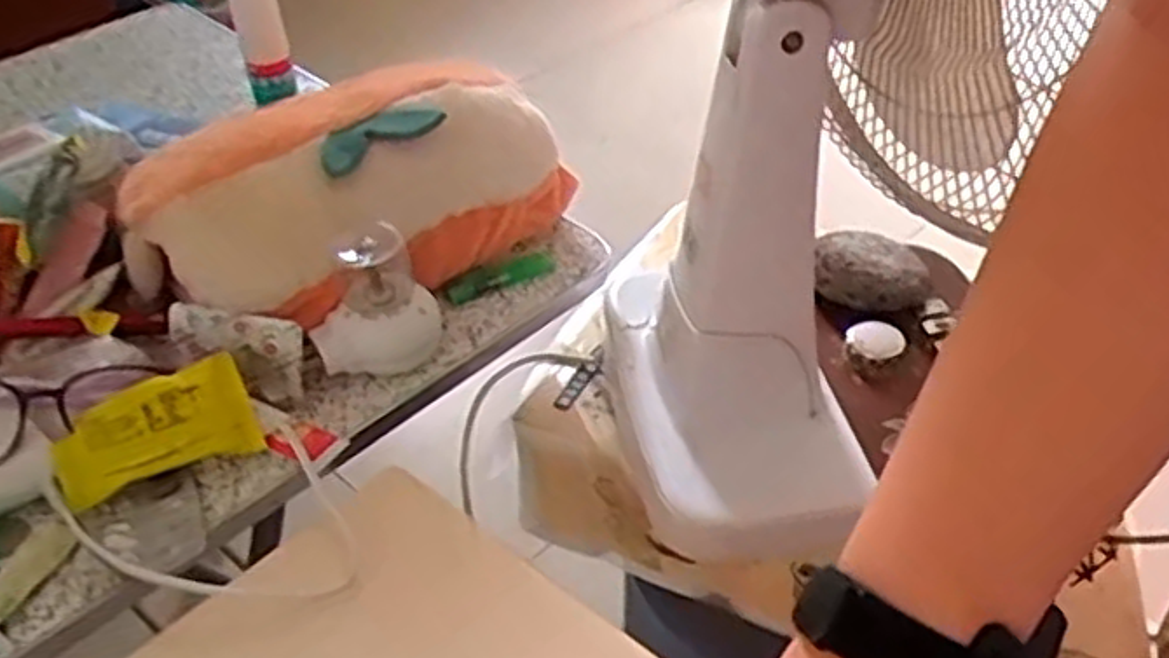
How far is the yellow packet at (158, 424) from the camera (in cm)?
54.4
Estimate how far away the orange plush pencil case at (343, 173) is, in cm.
65.2
